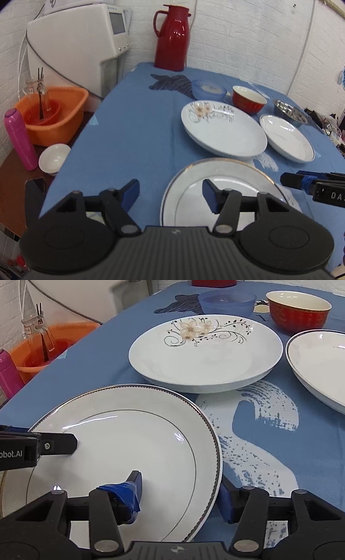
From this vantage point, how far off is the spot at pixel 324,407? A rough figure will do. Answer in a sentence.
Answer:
I'd say 8 inches.
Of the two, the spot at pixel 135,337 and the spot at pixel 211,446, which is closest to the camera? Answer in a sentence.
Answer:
The spot at pixel 211,446 is nearer.
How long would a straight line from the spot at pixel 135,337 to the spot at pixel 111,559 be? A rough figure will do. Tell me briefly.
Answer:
Estimated: 15 inches.
